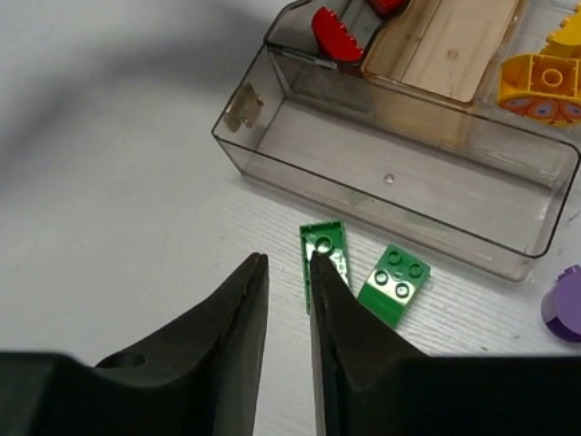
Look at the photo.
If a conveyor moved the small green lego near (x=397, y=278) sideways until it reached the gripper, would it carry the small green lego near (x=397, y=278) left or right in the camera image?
left

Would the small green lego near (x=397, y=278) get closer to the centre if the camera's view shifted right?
yes

